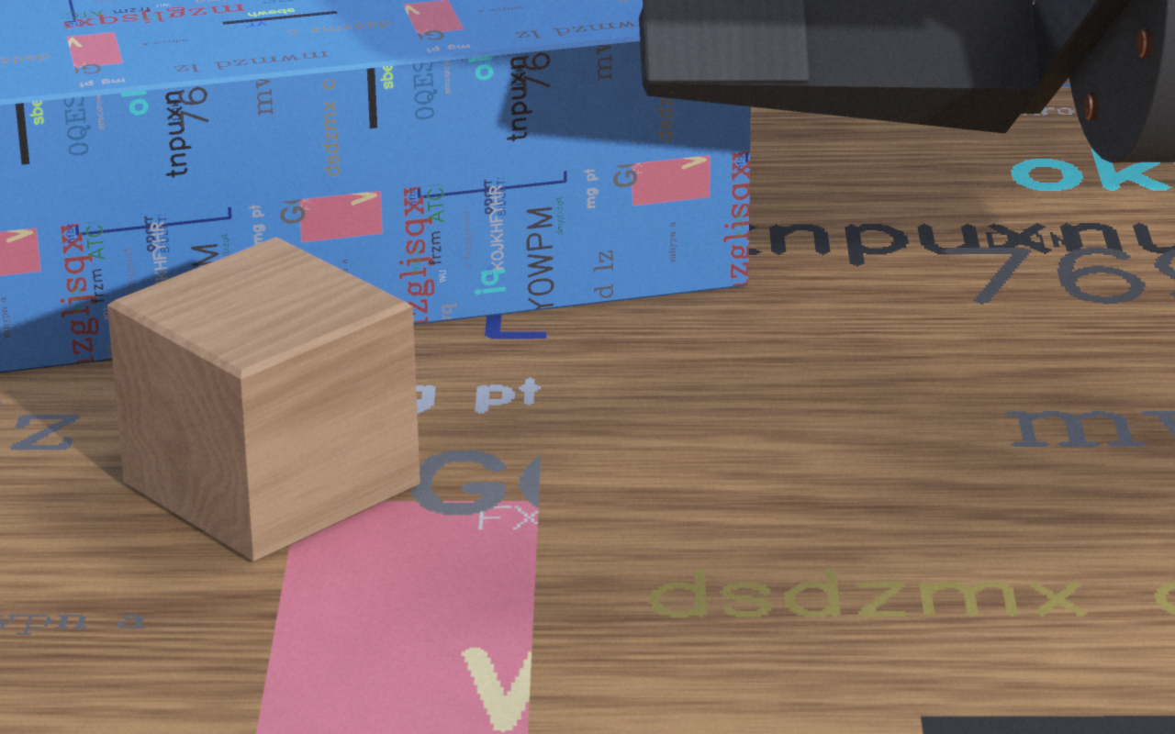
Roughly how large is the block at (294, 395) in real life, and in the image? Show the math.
True span ≈ 5.6 cm
Edge pixels: (118, 412), (415, 385)
Span in the image = √((415 - 118)² + (412 - 385)²) = 298 px
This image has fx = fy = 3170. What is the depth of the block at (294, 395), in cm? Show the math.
Distance = focal length · true span / span in the image = 3170 · 5.6 / 298 = 59.6 cm
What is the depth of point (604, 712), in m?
0.535
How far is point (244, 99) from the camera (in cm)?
62.7
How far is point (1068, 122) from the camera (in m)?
0.748
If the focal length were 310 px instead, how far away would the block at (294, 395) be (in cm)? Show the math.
Distance = focal length · true span / span in the image = 310 · 5.6 / 298 = 5.8 cm
